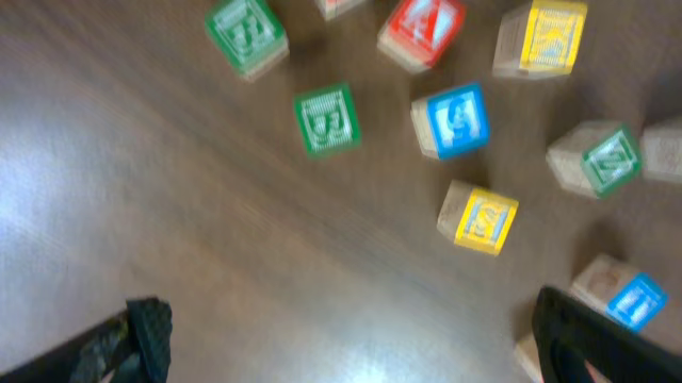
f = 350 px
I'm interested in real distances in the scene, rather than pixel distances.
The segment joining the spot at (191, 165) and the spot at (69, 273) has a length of 108 millimeters.
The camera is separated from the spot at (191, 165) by 211 millimeters.
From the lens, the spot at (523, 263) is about 240 millimeters away.
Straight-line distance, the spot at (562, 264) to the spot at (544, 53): 147 millimeters.
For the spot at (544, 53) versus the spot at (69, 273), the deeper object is the spot at (69, 273).
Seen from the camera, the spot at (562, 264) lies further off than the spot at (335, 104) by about 62 millimeters.
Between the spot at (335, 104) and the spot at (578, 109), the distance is 160 millimeters.
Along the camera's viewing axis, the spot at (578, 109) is 220 millimeters out.
